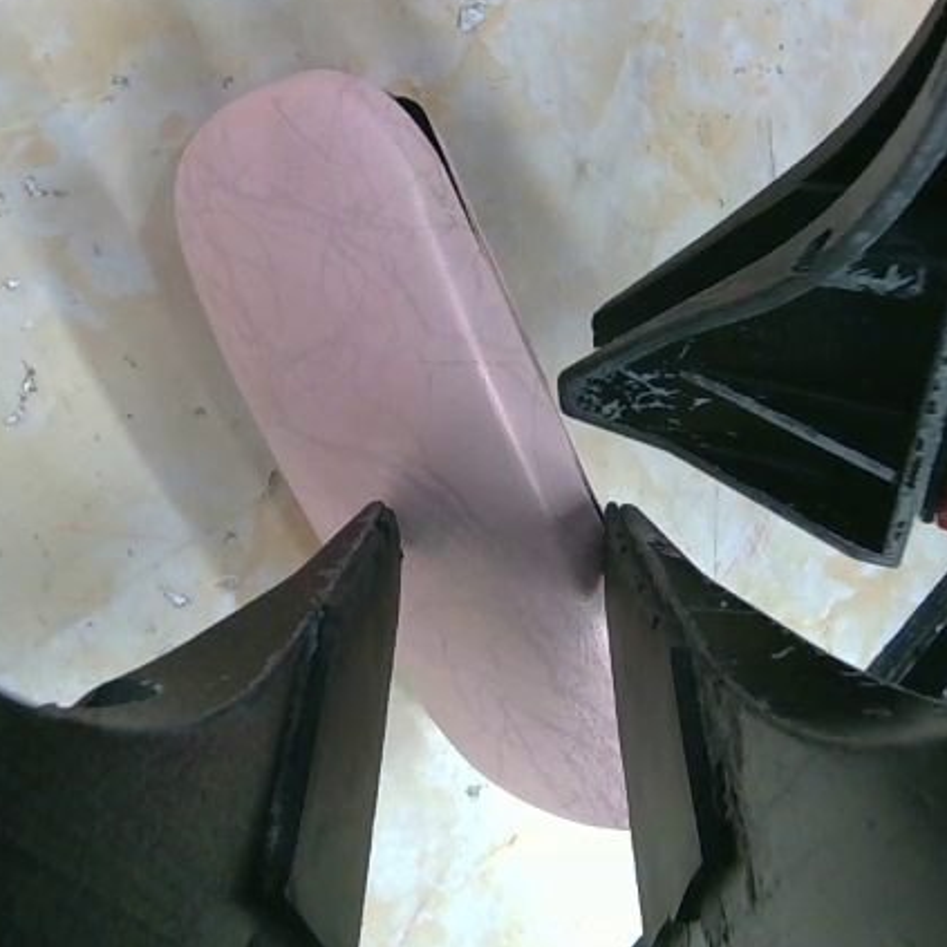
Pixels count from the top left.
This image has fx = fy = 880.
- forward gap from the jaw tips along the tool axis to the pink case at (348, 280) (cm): 2
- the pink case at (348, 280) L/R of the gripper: left
